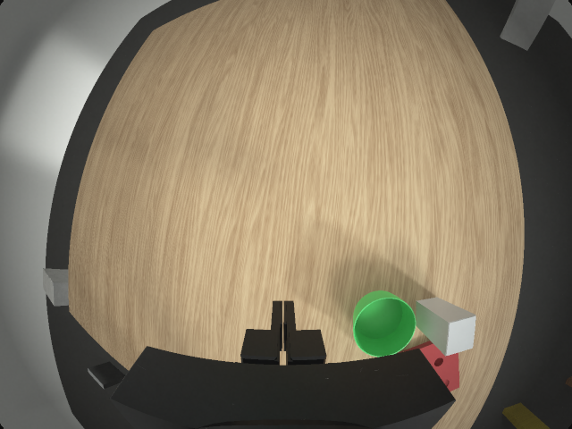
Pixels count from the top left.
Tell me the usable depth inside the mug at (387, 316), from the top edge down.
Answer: About 2.1 inches
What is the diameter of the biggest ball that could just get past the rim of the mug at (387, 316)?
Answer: About 2.8 inches
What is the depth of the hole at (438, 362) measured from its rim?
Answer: About 0.4 inches
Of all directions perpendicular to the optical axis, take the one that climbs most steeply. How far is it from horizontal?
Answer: About 18°
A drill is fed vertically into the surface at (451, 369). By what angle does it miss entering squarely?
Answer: About 0°
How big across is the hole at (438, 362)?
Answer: About 0.6 inches
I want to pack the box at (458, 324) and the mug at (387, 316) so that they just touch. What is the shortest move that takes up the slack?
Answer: About 0.7 inches
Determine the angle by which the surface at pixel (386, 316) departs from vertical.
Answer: About 90°
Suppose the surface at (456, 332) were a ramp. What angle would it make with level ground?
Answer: About 0°
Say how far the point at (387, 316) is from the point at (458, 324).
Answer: About 4.6 inches
